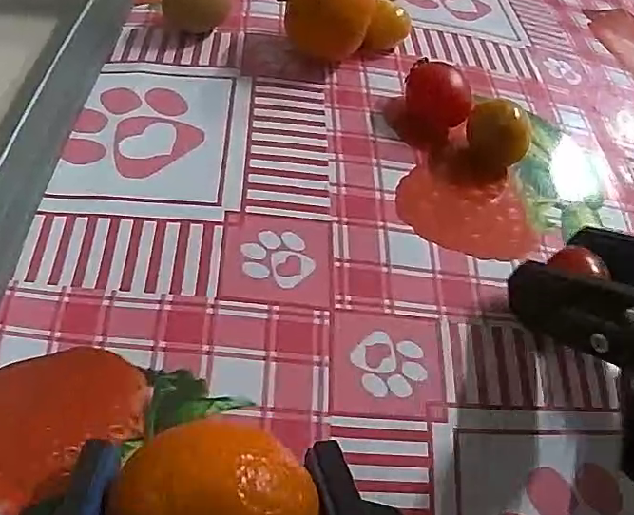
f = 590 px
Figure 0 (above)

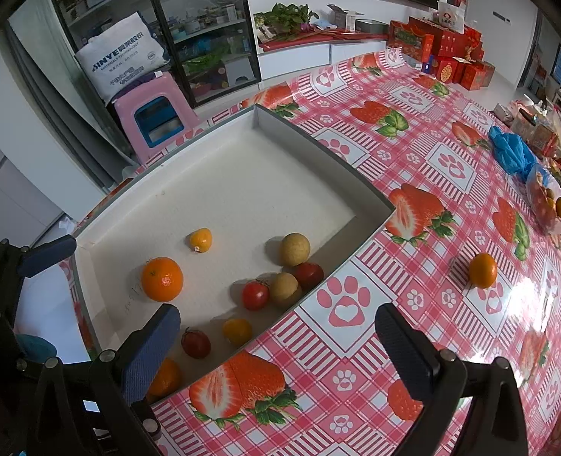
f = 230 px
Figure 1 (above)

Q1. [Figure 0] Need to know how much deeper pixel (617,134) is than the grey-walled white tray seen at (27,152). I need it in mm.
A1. That's about 89 mm.

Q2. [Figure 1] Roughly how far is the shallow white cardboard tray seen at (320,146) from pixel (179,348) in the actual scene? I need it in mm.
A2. I'd say 234 mm.

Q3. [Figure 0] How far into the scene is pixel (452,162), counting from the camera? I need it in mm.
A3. About 193 mm from the camera.

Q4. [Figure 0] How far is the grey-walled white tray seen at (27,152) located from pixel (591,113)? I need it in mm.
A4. 218 mm or so.

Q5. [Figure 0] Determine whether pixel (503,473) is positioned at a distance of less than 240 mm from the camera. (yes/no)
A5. Yes.

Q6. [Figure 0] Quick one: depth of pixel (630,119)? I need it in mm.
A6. I'd estimate 236 mm.

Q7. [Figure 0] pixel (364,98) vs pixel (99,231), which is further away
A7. My answer is pixel (364,98).

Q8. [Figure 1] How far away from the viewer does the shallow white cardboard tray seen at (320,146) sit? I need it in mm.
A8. The camera is 224 mm from the shallow white cardboard tray seen at (320,146).

